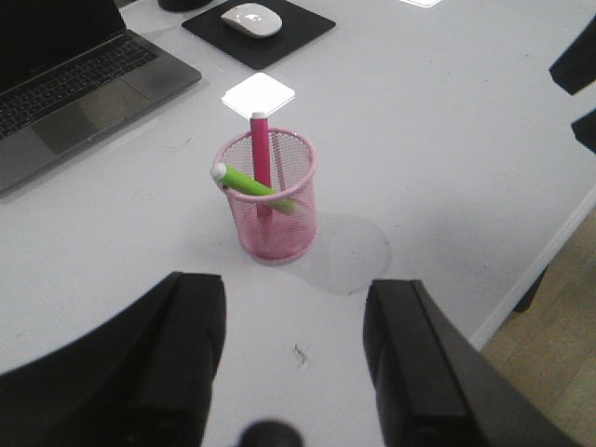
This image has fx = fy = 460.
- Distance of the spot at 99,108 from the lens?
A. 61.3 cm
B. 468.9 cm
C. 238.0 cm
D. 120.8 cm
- A
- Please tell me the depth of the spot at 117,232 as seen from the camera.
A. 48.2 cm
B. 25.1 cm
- A
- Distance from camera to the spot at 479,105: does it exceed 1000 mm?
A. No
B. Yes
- A
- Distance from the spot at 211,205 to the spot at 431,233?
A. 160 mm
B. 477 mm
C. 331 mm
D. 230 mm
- D
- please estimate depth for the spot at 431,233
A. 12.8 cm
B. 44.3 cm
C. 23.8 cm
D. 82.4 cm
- B
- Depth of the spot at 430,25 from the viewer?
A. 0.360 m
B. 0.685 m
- B
